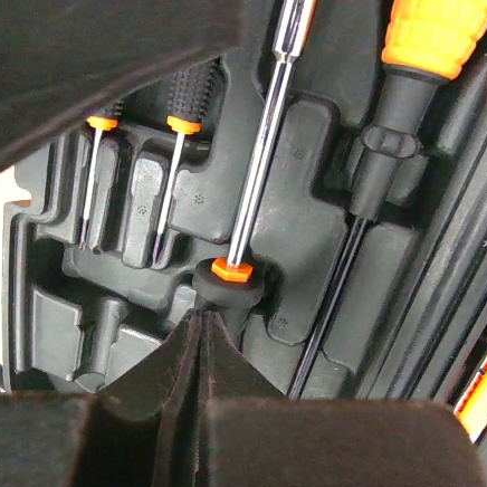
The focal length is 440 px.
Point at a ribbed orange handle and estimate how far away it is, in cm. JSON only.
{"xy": [432, 34], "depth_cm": 10.1}
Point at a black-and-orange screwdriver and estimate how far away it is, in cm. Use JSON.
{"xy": [103, 122], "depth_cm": 13.6}
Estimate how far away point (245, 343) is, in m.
0.159
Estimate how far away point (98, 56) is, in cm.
6.7
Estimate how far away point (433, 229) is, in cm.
12.1
